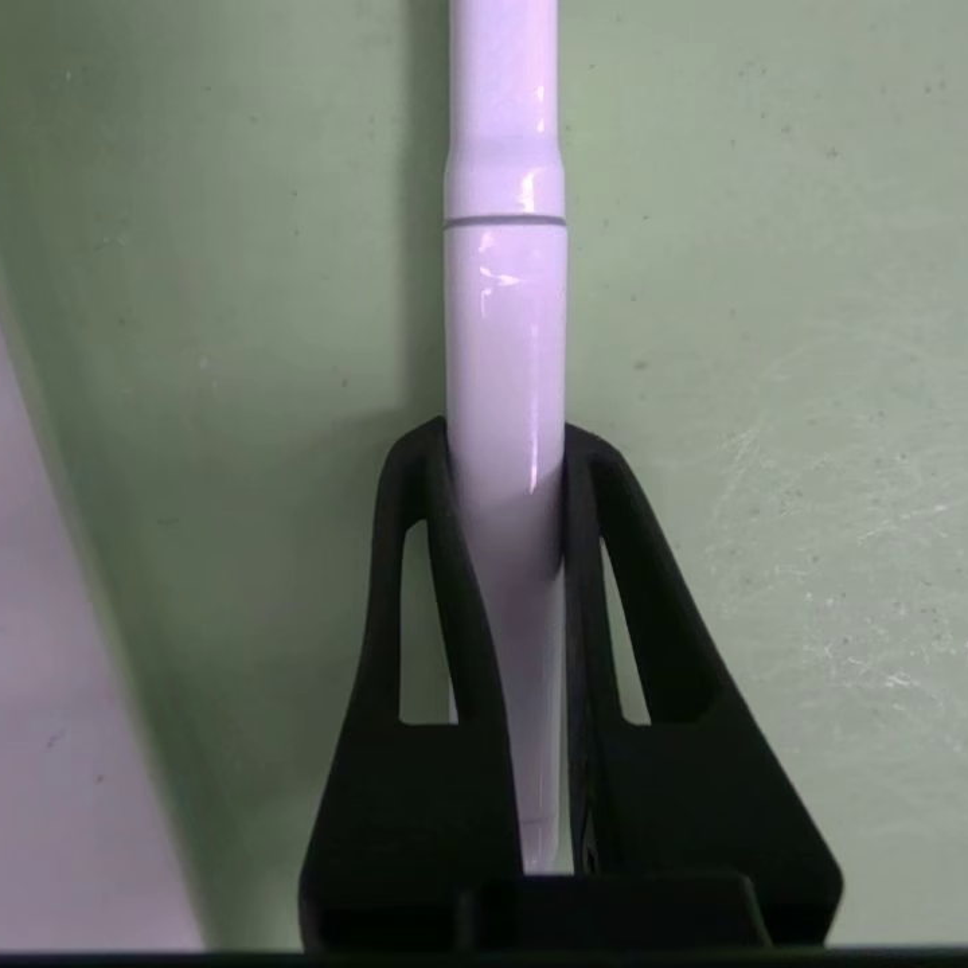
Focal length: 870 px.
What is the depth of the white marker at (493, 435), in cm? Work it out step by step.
Real size ~ 1.5 cm
Opposite edges: (448, 435), (564, 435)
Size in the image = 564 - 448 = 116 px
Distance = focal length * real size / size in the image = 870 * 1.5 / 116 = 11.2 cm
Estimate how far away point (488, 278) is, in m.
0.106
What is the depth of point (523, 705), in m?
0.118
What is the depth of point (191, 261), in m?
0.122
